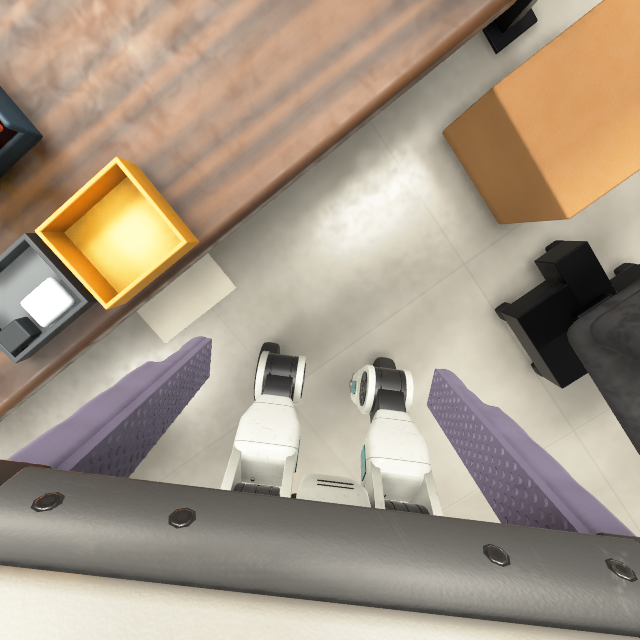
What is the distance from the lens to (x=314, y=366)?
130.6 centimetres

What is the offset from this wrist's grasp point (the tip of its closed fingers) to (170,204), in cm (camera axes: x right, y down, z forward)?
(-19.2, -17.8, 24.5)

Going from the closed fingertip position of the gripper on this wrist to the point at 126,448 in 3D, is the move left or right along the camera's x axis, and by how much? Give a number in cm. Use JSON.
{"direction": "left", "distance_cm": 6.3}

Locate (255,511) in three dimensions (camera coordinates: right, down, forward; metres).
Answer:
(-0.012, 0.037, 0.068)

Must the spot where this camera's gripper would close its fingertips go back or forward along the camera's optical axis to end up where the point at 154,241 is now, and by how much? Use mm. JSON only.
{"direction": "forward", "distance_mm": 250}

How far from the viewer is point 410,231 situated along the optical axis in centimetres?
119.5

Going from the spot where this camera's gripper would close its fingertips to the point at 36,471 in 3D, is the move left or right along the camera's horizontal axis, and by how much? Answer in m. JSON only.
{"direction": "left", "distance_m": 0.057}

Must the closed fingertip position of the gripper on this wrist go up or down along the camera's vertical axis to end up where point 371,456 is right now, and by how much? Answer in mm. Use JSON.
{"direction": "down", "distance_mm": 229}

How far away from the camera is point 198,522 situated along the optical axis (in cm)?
6.4

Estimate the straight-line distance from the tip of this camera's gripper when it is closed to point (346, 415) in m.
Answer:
1.197

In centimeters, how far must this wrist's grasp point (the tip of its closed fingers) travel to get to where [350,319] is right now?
106.5

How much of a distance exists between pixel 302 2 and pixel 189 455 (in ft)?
4.670

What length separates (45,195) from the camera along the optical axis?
44.9 centimetres

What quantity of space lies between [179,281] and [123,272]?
803mm

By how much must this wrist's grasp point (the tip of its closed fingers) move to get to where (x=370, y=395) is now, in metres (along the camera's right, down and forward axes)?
(0.115, 0.143, 0.607)

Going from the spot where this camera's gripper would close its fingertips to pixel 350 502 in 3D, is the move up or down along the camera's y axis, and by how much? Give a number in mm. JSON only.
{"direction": "down", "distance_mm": 251}

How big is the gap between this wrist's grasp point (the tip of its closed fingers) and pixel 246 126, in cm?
36.0

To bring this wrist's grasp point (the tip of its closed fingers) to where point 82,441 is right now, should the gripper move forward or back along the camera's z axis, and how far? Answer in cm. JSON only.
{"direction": "back", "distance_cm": 10.9}

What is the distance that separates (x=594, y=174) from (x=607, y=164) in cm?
3.4

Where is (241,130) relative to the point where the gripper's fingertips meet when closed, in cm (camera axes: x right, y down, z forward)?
(-9.7, -26.2, 22.5)
